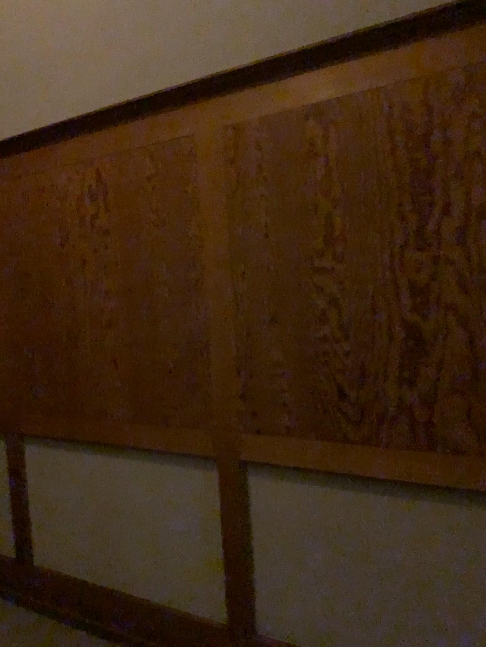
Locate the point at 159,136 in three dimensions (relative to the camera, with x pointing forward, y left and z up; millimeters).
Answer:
(2094, 318, 694)

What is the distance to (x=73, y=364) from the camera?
242 centimetres

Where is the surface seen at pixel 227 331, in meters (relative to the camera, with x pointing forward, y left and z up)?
(1.99, 0.05, -0.05)

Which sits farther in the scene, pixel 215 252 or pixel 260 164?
pixel 215 252

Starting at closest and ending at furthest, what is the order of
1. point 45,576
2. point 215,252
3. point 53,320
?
point 215,252 < point 53,320 < point 45,576

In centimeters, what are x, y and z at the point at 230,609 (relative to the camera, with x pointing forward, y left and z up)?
(208, 4, -112)

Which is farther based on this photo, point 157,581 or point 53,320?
point 53,320

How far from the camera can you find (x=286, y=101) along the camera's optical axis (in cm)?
180

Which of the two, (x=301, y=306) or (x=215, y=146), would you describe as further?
(x=215, y=146)

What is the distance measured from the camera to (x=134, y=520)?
234cm

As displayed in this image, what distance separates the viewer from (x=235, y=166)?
1919 millimetres

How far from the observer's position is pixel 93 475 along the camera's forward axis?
2451mm

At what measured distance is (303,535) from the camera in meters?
1.91

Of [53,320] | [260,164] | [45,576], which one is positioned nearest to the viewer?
[260,164]

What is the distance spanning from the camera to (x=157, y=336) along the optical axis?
7.08 feet

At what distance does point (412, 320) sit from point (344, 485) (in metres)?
0.61

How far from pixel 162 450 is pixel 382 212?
1.27 m

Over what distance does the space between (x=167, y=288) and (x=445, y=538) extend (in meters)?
1.29

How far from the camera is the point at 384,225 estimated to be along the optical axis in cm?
166

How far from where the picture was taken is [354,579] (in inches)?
71.6

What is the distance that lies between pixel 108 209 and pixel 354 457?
4.50ft

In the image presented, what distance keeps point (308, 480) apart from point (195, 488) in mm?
510

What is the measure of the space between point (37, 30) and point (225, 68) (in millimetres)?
1068
